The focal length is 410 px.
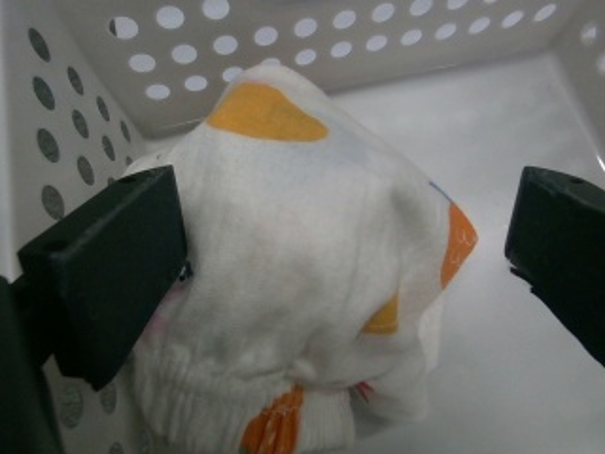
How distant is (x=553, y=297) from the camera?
85 millimetres

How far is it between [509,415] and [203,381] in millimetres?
115

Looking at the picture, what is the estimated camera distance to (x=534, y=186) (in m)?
0.09

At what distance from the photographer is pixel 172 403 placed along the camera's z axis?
0.10m

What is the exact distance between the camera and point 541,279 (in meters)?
0.09

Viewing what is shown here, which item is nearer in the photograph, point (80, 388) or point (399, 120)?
point (80, 388)

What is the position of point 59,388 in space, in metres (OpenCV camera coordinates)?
(-0.043, 0.029, 0.074)

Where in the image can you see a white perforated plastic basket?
(443, 36)

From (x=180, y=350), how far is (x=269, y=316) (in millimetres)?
23

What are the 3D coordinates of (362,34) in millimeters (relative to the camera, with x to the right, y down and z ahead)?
(23, -74, 157)

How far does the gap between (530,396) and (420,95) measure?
0.423ft

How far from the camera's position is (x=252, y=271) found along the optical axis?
90 millimetres

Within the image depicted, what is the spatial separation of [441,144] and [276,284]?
0.386 feet

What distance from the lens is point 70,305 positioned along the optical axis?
0.214 ft

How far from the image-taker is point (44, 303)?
2.62 inches

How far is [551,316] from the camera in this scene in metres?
0.15

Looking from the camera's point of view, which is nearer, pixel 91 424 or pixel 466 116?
pixel 91 424

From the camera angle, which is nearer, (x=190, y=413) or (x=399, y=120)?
(x=190, y=413)
